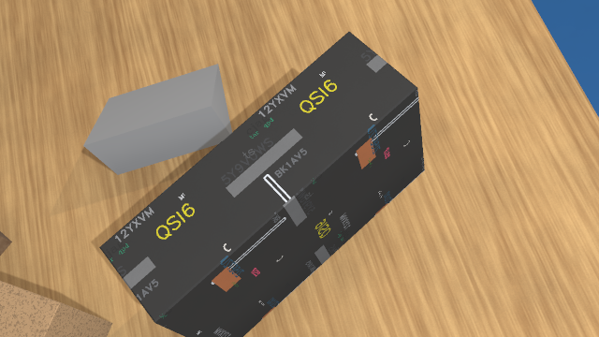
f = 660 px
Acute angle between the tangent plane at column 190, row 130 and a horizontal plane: 90 degrees
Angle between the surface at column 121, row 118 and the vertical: 53 degrees
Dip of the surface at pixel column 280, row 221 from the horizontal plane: 90 degrees
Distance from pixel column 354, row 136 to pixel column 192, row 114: 137 mm
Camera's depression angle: 64 degrees
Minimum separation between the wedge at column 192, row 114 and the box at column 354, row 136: 60 mm
